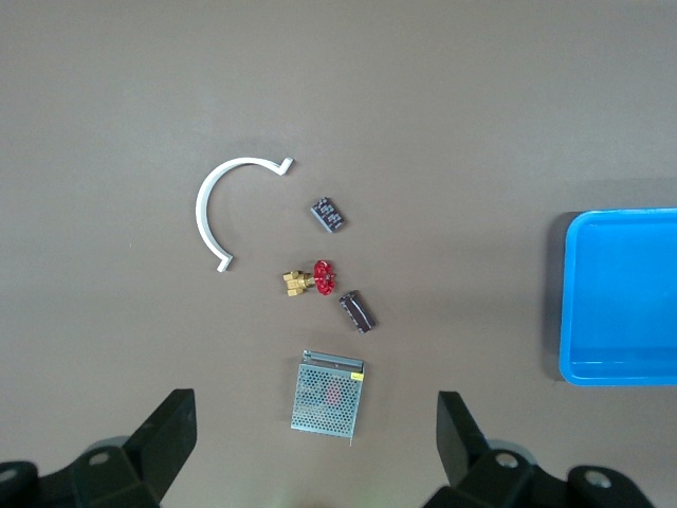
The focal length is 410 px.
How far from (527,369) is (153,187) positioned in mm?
650

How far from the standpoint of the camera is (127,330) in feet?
2.19

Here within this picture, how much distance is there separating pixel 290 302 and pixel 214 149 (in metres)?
0.26

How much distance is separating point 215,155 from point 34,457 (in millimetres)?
621

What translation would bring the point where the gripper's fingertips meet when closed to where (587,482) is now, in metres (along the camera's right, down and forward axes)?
(0.067, -0.010, -0.070)

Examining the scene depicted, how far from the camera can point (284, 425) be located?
68.2 cm

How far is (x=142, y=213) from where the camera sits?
2.086 ft

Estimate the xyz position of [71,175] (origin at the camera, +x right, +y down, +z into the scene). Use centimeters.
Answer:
(-42.0, -13.0, 63.2)

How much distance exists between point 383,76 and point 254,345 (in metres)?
0.46

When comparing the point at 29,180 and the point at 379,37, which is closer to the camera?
the point at 379,37

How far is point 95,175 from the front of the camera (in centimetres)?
63.0

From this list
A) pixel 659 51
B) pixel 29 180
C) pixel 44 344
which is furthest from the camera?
pixel 44 344

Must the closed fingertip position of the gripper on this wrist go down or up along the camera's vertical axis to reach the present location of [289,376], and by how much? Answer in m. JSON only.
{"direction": "down", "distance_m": 0.129}

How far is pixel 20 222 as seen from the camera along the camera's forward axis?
64.7cm

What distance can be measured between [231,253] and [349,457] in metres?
0.39

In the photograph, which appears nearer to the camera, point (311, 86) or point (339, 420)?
point (311, 86)

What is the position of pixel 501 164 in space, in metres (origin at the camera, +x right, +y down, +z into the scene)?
(0.234, -0.138, 0.599)

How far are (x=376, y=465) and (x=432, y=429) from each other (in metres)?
0.11

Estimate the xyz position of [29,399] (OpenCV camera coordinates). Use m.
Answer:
(-0.535, 0.241, 0.696)

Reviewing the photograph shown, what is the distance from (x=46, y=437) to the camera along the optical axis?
27.79 inches

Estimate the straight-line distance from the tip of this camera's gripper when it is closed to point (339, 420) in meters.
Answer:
0.51

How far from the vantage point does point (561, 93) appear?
57.9 cm

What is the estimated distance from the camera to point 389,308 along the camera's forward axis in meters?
0.64

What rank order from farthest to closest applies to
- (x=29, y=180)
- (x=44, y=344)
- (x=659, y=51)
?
(x=44, y=344), (x=29, y=180), (x=659, y=51)

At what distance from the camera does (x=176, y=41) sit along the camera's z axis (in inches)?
23.35

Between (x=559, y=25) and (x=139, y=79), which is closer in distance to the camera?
(x=559, y=25)

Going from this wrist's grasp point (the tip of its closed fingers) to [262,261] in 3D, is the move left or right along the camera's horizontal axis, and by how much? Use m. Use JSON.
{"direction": "left", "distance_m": 0.113}
